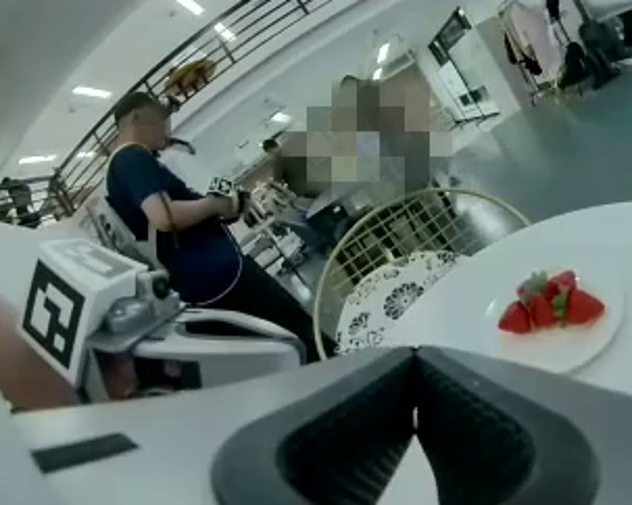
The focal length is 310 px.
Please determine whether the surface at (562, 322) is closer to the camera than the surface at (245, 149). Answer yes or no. yes
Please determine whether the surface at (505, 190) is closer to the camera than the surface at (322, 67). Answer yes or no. yes
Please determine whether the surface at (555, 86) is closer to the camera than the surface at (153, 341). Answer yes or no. no
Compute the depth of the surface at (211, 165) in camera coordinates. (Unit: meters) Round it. 4.3 m
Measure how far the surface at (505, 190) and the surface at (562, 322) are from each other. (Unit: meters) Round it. 2.3 m
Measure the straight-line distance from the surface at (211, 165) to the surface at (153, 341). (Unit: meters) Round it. 4.5 m
